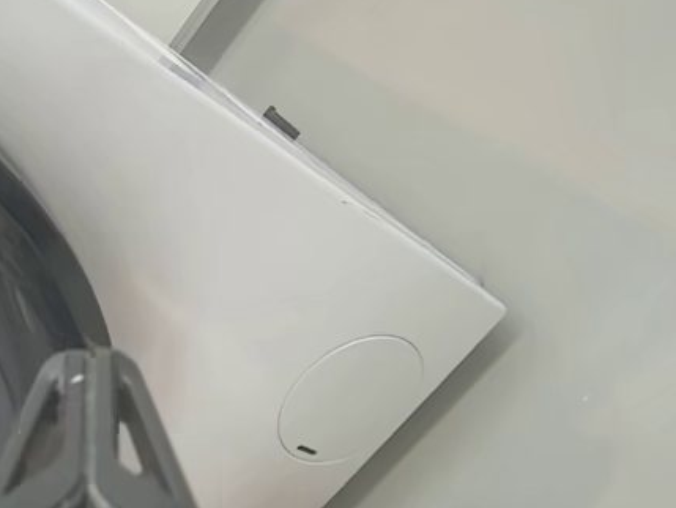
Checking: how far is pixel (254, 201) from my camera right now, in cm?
I'd estimate 45.2cm.

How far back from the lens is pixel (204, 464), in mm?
Looks like 514mm.

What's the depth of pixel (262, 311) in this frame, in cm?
About 48.5cm.

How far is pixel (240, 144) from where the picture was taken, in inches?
Pixel (240, 144) sits about 17.1in away.

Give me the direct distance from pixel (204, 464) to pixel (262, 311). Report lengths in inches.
Looks like 4.7in.

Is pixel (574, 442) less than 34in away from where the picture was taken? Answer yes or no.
Yes.

